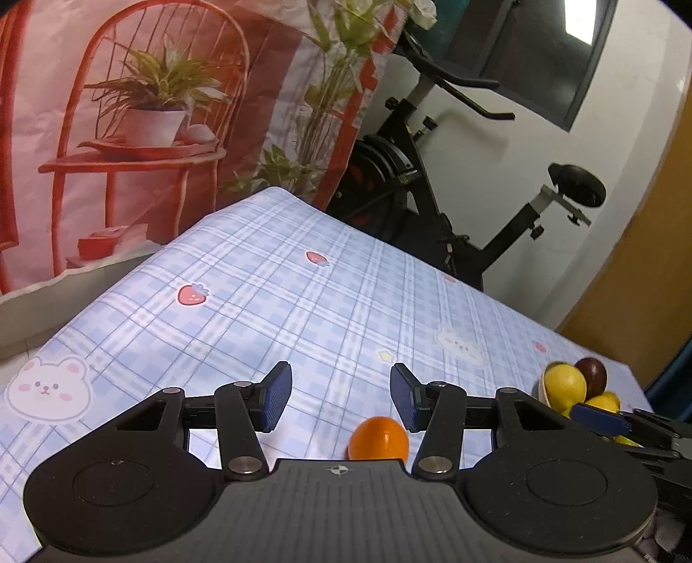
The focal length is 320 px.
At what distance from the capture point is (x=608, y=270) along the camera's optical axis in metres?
0.534

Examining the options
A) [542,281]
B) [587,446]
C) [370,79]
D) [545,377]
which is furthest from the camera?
[542,281]

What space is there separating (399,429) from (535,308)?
127.3cm

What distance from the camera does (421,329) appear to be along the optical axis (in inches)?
12.92

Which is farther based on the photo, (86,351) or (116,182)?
(116,182)

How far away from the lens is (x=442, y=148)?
1.214m

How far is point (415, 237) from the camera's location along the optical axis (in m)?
1.120

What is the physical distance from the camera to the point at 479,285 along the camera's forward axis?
1062mm

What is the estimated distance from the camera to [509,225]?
909 millimetres

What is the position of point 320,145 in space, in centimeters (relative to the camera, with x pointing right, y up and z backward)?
(-6.4, 44.7, -91.9)

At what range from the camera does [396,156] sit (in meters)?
1.049

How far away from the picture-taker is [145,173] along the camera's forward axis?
560 mm

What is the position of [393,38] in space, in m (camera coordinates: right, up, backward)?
(0.166, 0.813, -0.800)

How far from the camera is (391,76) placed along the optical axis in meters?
1.214

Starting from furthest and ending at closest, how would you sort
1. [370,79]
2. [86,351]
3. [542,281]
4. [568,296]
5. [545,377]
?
[542,281]
[568,296]
[370,79]
[545,377]
[86,351]

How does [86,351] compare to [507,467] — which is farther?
[86,351]

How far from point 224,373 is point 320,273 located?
0.549 feet

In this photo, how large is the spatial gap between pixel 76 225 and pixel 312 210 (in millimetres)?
502

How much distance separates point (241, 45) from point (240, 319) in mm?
629

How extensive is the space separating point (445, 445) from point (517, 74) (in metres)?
1.552

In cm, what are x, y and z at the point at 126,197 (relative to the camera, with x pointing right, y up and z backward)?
(-45.7, 20.0, -55.5)

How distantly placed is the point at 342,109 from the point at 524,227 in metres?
0.670
